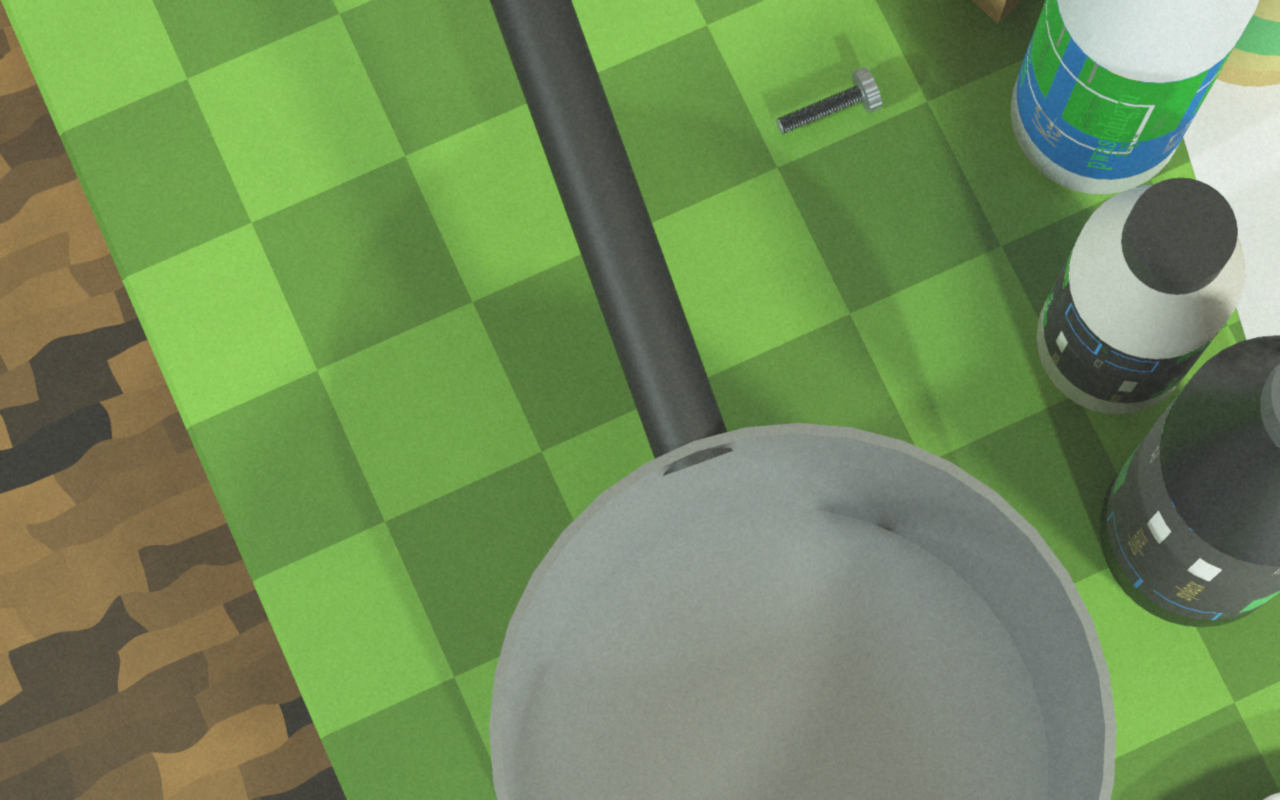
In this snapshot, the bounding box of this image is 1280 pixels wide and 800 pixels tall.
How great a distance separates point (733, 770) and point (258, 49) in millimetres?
278

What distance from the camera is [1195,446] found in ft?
2.452

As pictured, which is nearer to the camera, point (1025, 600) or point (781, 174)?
point (1025, 600)

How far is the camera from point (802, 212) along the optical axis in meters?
0.900

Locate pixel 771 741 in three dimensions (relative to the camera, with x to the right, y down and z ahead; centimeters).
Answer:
(4.0, 10.3, 85.7)

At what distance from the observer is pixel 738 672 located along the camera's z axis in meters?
0.862

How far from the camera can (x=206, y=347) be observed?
0.890m

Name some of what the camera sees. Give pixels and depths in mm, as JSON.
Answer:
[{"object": "bottle", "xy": [1142, 295], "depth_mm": 792}]

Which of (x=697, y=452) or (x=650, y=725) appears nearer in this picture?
(x=697, y=452)

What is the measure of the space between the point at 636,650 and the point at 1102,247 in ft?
0.619

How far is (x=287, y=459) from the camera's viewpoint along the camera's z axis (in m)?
0.882

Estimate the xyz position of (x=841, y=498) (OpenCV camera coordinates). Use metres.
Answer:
(0.061, 0.030, 0.853)

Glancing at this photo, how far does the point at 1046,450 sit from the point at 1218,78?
13.6cm

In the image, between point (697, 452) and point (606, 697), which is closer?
point (697, 452)

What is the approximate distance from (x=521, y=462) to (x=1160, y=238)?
8.57 inches

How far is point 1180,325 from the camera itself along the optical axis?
799 millimetres

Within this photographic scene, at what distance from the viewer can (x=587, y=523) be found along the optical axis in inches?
30.76

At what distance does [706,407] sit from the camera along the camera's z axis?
789mm
